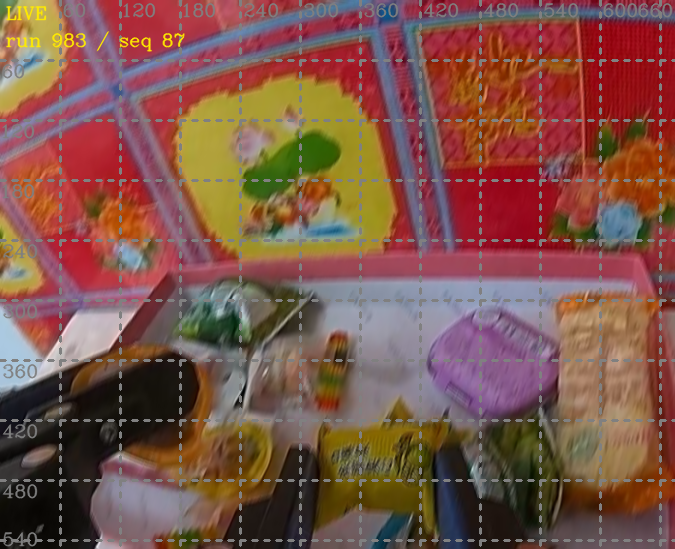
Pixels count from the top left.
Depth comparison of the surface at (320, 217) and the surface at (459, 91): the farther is the surface at (320, 217).
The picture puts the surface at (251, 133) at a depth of 23.9 centimeters.
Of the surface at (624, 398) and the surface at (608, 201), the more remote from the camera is the surface at (608, 201).
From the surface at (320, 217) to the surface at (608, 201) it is 14.4 centimeters.
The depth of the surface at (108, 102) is 24.5 centimeters.
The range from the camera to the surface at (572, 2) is 15.6 centimeters.
